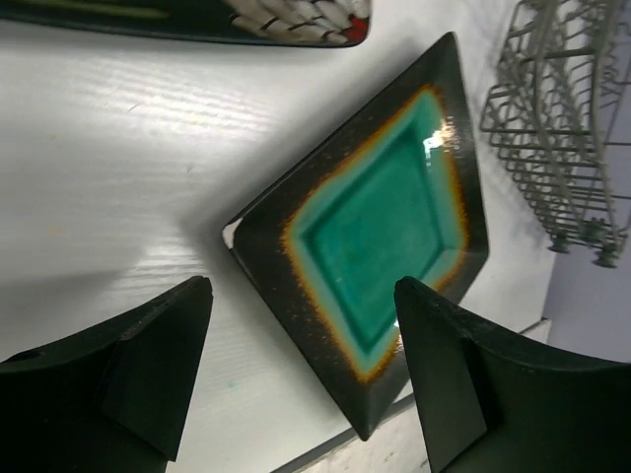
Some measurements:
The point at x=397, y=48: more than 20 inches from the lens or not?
no
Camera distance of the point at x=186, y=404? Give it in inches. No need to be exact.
5 inches
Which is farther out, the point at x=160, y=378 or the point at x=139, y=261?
the point at x=139, y=261
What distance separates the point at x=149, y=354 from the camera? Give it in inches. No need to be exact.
4 inches
